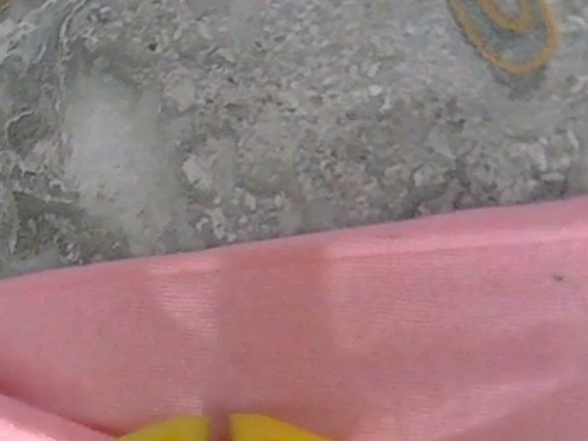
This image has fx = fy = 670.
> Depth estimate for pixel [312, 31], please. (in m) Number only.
0.091
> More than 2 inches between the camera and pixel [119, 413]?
yes
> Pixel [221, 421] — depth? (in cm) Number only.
9.3
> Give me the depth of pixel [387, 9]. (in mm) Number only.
90
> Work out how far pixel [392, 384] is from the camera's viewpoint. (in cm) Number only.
9.0
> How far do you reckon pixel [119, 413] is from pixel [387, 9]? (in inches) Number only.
2.7
